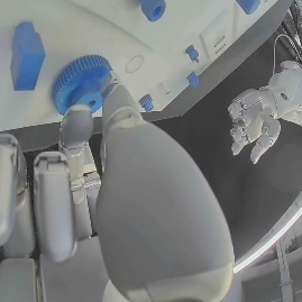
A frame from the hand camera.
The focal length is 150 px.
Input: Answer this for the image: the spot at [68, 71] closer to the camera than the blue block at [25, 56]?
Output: no
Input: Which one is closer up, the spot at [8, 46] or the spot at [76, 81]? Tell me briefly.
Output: Should be the spot at [8, 46].
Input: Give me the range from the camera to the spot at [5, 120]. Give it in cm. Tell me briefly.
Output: 8.9 cm from the camera.
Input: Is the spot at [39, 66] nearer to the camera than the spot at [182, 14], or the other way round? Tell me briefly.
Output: The spot at [39, 66], it seems.
